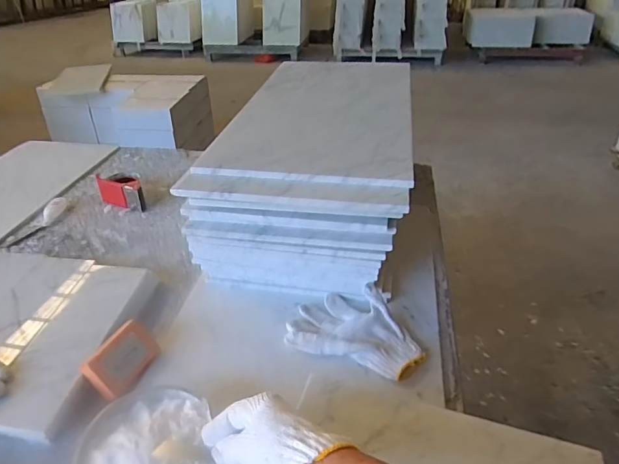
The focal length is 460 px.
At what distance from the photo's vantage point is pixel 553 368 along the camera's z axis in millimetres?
1649

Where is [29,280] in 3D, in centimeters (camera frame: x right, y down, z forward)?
(-46.5, 8.1, 73.2)

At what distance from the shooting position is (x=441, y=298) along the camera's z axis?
75.9 centimetres

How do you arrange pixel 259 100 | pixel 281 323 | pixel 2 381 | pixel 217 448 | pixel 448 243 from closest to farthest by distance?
1. pixel 217 448
2. pixel 2 381
3. pixel 281 323
4. pixel 259 100
5. pixel 448 243

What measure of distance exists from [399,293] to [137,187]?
1.936 ft

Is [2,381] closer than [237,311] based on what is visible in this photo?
Yes

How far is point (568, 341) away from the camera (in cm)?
172.6

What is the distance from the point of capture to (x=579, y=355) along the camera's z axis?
163.7 cm

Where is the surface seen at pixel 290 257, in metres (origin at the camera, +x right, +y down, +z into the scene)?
(-0.031, 0.039, 0.704)

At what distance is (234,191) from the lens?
0.589 meters

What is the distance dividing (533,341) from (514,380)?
0.630 feet

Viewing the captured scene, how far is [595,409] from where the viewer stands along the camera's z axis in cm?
155.4

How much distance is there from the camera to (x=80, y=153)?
3.921 feet

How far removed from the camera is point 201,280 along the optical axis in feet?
2.553

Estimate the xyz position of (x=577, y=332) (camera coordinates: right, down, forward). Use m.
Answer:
(0.981, 0.367, 1.735)

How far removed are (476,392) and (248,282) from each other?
1142mm

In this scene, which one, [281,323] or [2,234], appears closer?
[281,323]

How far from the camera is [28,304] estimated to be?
2.259 feet

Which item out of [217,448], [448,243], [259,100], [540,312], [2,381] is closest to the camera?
[217,448]

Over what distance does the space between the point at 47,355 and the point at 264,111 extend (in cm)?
51.5

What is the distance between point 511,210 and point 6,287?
2.589m

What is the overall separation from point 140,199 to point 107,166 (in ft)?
0.902
